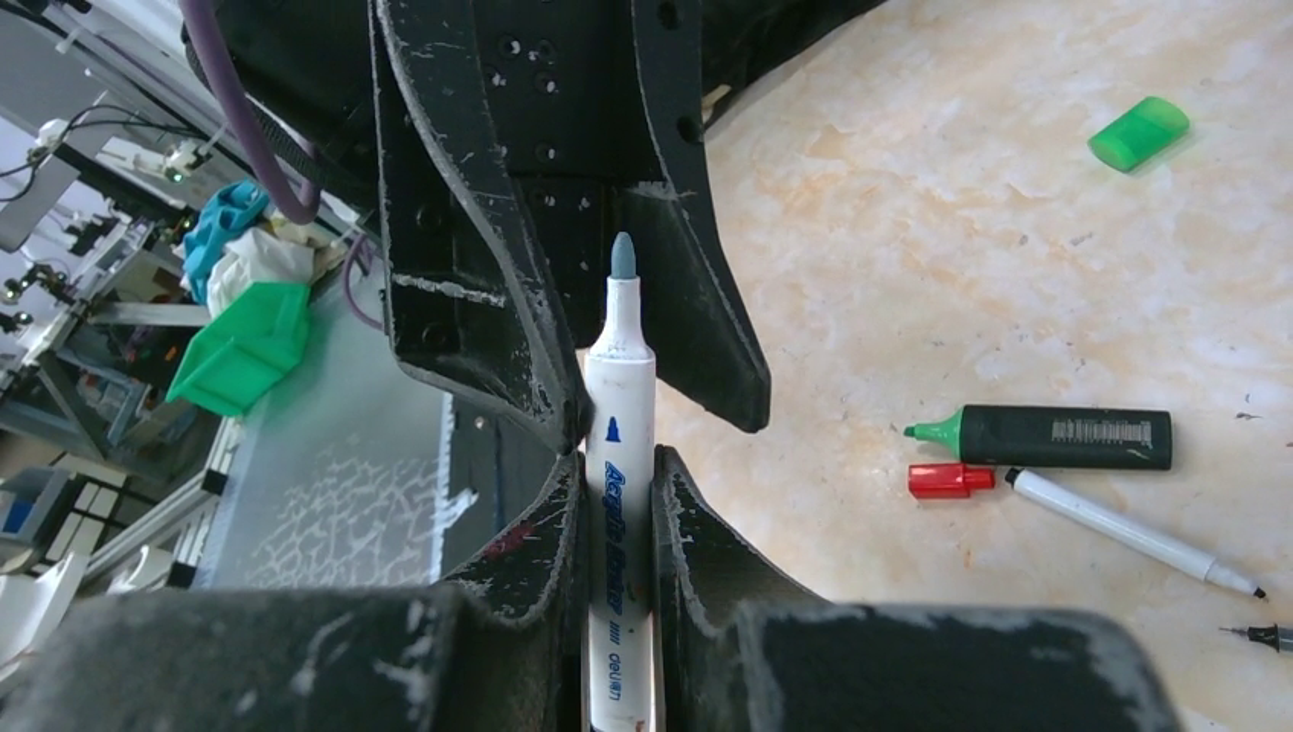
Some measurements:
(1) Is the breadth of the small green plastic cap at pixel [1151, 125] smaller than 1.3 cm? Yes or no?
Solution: no
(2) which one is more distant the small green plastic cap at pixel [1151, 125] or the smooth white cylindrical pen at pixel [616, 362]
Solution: small green plastic cap
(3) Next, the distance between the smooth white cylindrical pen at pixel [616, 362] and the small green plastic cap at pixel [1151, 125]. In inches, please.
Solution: 13.1
